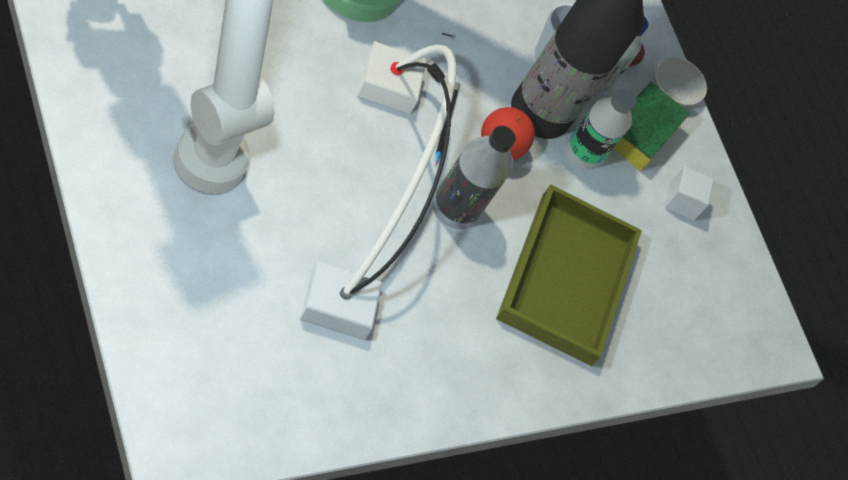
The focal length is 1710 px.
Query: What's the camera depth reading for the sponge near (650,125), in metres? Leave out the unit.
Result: 2.31
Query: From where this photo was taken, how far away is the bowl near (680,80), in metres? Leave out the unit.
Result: 2.41
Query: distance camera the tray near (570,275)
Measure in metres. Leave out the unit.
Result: 2.19
